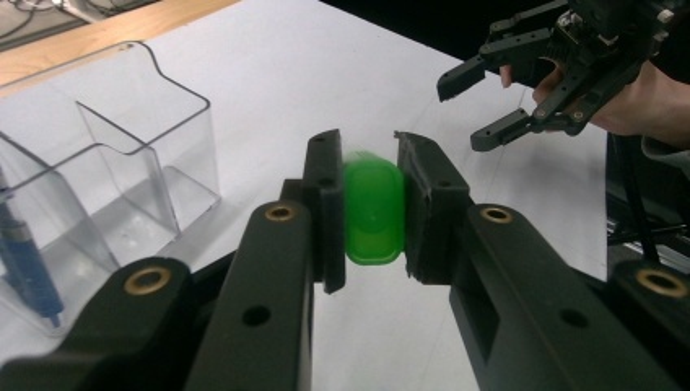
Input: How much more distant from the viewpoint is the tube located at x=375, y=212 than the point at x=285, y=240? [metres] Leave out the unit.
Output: 0.030
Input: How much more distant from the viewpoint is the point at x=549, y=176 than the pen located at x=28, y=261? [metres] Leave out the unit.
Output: 0.201
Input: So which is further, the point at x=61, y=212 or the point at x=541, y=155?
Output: point at x=541, y=155
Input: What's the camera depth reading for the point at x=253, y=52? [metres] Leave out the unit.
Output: 0.404
